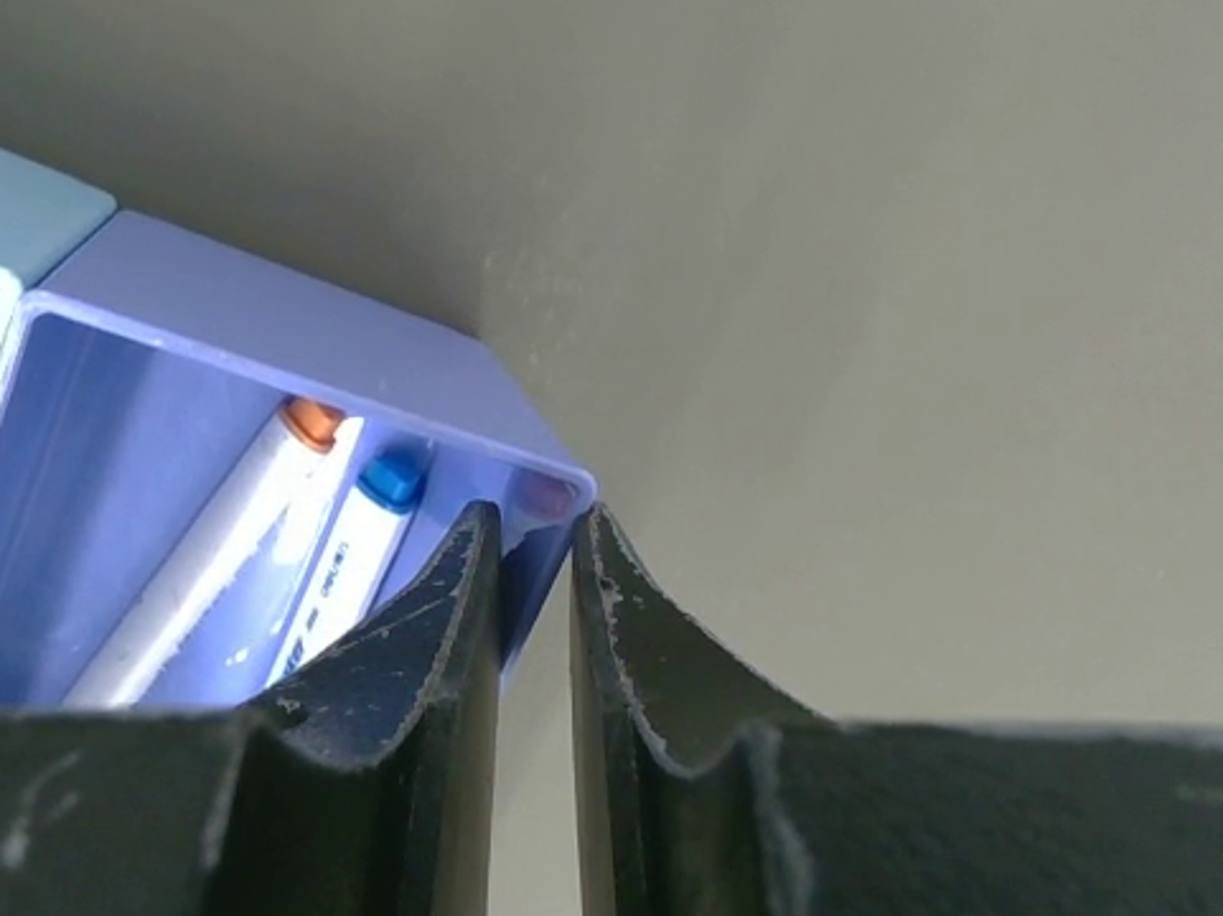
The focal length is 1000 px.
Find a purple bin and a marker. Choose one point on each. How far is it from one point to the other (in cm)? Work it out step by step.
Purple bin: pixel (90, 510), depth ≈ 17.8 cm
Marker: pixel (275, 471), depth ≈ 18.2 cm
Difference in the image plane ≈ 3.3 cm
Depth difference = 18.2 - 17.8 = 0.4 cm
Total distance = √(difference in the image plane² + depth difference²) = √(3.3² + 0.4²) = 3.3 cm
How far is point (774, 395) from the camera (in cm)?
21.8
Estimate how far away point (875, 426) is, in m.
0.226
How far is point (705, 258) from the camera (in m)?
0.205
